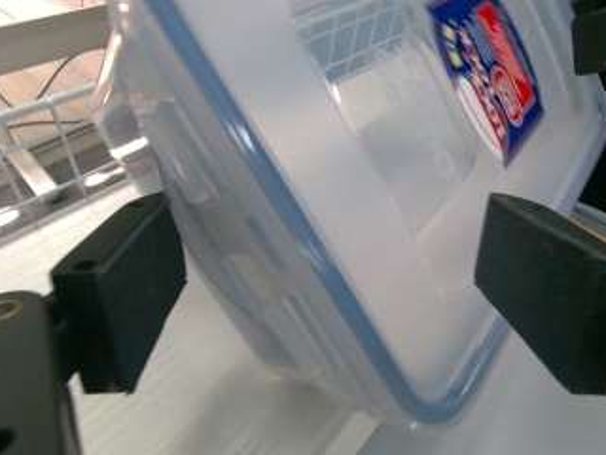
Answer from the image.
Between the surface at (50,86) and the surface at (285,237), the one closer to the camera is the surface at (285,237).
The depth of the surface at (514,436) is 0.33 metres.
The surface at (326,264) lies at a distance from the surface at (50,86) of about 2.06 metres.
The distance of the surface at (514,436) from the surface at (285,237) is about 0.34 metres.
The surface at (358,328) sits 0.09 metres from the camera.
